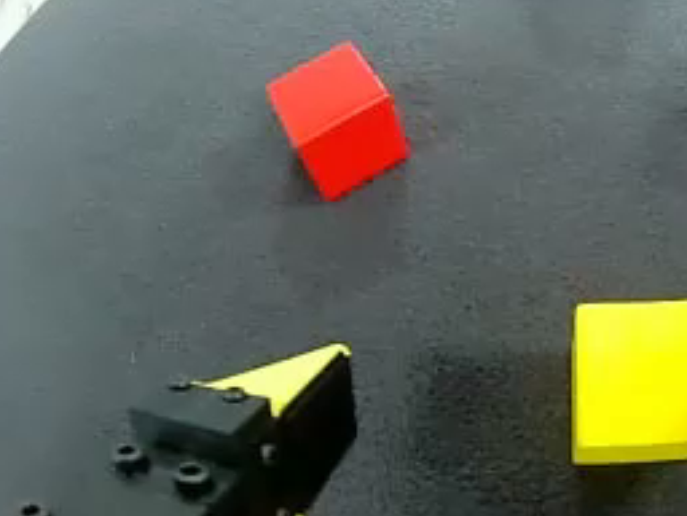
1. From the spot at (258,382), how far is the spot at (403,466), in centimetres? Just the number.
5.3
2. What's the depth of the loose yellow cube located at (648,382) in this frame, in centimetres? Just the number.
9.7
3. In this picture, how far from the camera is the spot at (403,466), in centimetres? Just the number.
13.4
